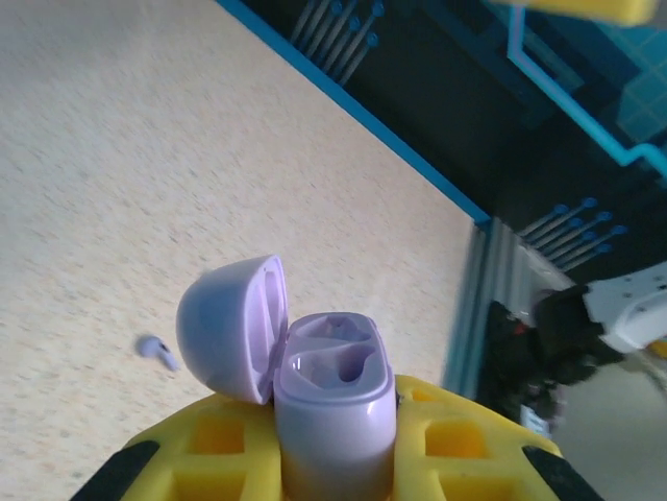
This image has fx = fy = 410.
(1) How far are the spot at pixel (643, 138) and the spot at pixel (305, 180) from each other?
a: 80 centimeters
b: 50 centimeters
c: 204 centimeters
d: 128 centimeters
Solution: b: 50 centimeters
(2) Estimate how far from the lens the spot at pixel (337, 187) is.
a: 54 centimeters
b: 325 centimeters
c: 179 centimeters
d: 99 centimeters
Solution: a: 54 centimeters
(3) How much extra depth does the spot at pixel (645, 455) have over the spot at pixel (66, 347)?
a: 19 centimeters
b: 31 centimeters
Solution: b: 31 centimeters
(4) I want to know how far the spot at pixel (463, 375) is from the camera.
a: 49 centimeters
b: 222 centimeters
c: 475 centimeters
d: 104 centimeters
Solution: a: 49 centimeters
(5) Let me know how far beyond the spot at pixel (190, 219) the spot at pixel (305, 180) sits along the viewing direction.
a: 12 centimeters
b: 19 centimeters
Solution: a: 12 centimeters
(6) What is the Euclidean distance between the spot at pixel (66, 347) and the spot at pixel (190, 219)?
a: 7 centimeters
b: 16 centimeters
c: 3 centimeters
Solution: b: 16 centimeters
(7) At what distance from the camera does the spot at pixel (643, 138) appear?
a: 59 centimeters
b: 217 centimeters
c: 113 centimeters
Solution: a: 59 centimeters
